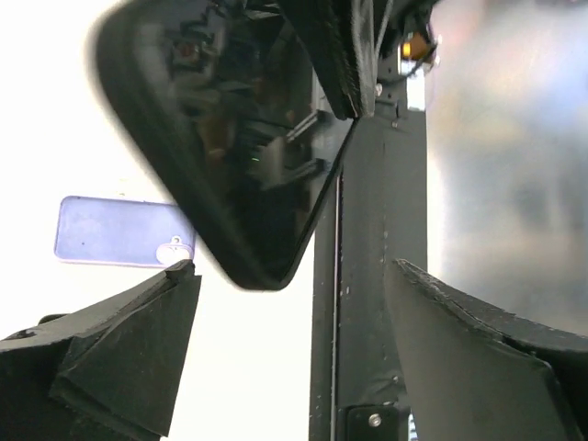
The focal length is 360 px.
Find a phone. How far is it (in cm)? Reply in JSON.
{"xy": [107, 231], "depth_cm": 40.0}
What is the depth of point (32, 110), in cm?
40.2
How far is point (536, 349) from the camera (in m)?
0.060
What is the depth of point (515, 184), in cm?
54.6
